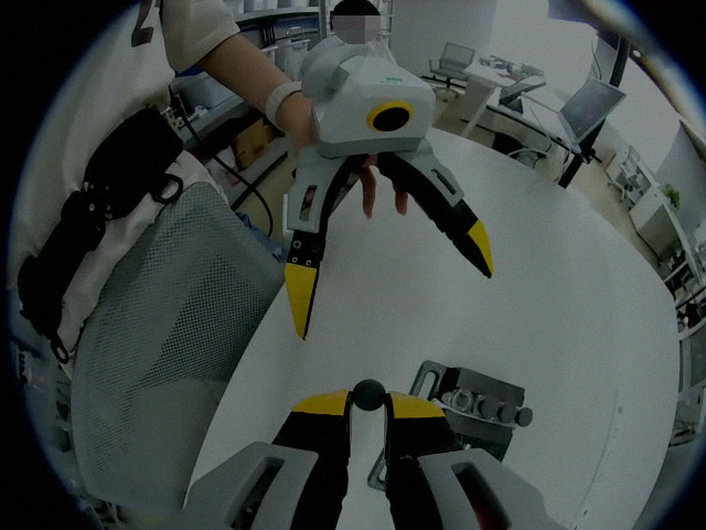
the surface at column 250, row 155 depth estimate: 1.286 m
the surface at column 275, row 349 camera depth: 0.242 m
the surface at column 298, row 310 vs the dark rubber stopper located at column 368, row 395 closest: the dark rubber stopper located at column 368, row 395
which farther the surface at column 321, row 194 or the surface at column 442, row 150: the surface at column 442, row 150
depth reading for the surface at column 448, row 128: 1.895 m
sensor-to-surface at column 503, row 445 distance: 0.154 m
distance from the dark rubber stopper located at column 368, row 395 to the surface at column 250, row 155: 1.661 m
